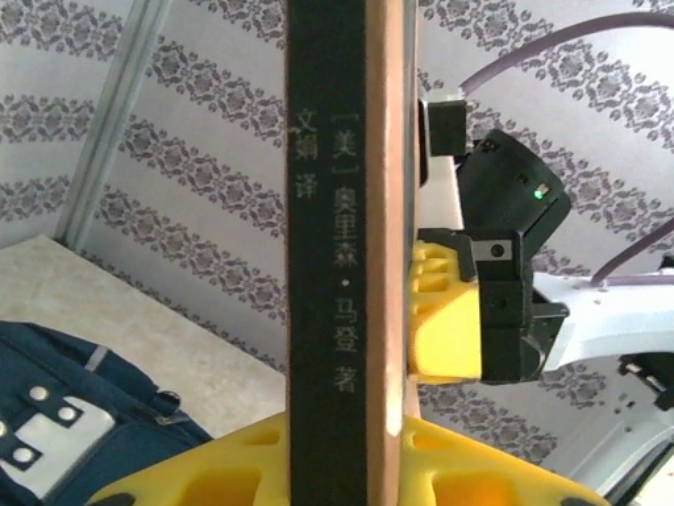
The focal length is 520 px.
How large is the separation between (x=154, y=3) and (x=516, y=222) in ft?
2.35

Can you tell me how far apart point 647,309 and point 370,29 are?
40.2 centimetres

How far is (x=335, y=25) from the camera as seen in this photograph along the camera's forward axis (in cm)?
6.1

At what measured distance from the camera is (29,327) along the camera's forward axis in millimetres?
569

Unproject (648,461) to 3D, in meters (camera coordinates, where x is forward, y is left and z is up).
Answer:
(0.483, -0.295, -0.198)

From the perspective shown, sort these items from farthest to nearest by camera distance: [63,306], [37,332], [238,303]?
[238,303], [63,306], [37,332]

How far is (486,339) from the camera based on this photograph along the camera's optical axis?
23.2 centimetres

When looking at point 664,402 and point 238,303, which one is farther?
point 238,303

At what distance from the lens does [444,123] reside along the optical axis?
0.713 feet

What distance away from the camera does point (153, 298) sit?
84.3 centimetres

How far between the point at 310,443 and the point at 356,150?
0.04 metres

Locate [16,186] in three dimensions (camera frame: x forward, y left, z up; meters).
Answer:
(0.751, 0.467, 0.097)

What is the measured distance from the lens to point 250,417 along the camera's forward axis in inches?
27.91

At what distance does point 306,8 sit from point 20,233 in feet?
2.95

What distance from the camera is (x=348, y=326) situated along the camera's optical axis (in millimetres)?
62

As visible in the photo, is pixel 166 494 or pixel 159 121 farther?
pixel 159 121

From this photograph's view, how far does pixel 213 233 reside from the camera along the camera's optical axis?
0.88 m

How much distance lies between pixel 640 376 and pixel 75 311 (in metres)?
0.70

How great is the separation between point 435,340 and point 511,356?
84 millimetres

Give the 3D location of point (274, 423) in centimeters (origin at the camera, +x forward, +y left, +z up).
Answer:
(8.6, 1.0, -2.8)

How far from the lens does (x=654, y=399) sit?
1.502 feet

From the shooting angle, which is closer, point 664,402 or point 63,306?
point 664,402

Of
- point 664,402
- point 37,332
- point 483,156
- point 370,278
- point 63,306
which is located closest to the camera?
point 370,278
